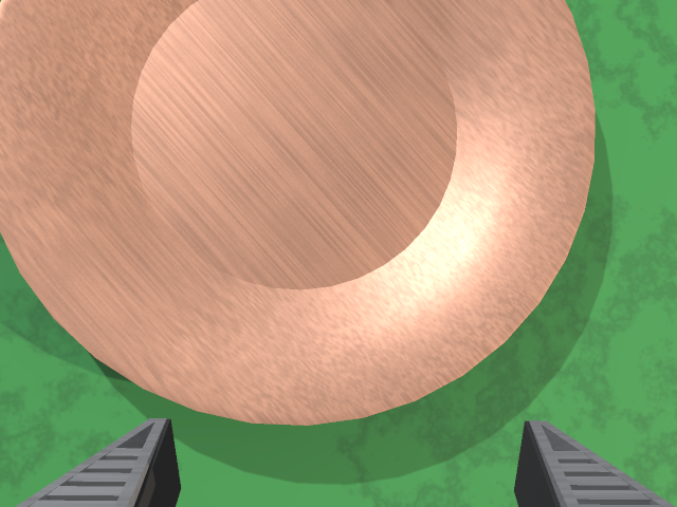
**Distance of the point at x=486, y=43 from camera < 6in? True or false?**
False.

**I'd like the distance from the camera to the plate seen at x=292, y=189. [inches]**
It's about 9.5in away.

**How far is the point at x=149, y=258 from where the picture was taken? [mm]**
About 231mm from the camera.

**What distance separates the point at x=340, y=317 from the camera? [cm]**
It's about 23.5cm away.

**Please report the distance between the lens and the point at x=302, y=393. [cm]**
22.0cm.

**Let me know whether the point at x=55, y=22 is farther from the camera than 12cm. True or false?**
True.

